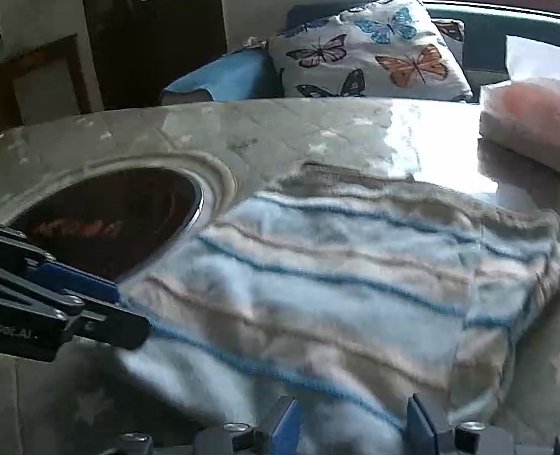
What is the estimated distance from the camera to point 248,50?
1706 mm

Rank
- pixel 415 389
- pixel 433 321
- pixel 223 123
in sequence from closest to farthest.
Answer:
1. pixel 415 389
2. pixel 433 321
3. pixel 223 123

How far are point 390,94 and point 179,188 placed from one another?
118.5cm

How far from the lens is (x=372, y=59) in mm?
1473

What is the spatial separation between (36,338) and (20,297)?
18 millimetres

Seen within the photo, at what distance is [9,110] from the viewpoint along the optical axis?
8.914 ft

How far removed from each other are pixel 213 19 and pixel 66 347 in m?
2.174

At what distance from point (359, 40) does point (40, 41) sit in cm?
204.1

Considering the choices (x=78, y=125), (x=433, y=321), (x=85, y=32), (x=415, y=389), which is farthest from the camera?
(x=85, y=32)

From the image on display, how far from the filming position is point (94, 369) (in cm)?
23.6

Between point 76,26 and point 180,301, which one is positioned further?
point 76,26

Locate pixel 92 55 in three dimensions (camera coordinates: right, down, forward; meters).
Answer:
(-1.095, -1.005, 2.379)

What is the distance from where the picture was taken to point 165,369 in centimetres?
20.4

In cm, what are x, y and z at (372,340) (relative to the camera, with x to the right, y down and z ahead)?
(3.8, 4.7, 18.5)

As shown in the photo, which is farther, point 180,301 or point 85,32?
point 85,32

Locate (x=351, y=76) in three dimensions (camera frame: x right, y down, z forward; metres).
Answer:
(0.221, -0.508, 1.476)

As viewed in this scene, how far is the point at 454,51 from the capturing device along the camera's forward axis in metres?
1.581

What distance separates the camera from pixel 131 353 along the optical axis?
0.708 ft

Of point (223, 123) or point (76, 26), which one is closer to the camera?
point (223, 123)

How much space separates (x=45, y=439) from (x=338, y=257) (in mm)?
185

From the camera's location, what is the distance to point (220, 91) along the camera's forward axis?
141.2cm

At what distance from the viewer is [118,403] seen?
21.3cm

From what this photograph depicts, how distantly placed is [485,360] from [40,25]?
9.823ft
